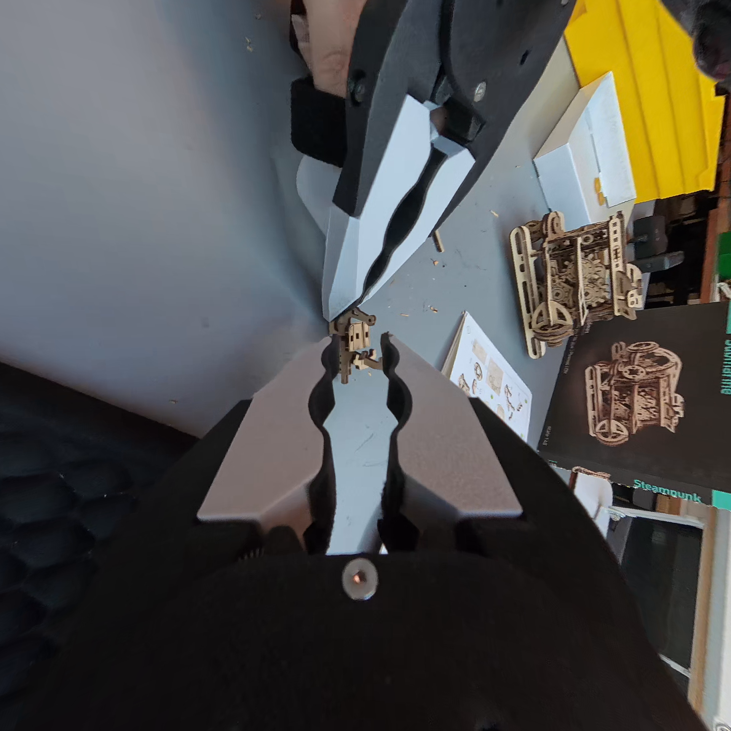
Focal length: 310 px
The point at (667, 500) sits 1289 millimetres from the camera.
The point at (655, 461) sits 269 millimetres from the camera.
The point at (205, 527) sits 62 millimetres from the camera.
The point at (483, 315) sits 277 millimetres from the camera.
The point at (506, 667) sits 41 millimetres from the camera.
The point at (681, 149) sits 398 millimetres from the camera.
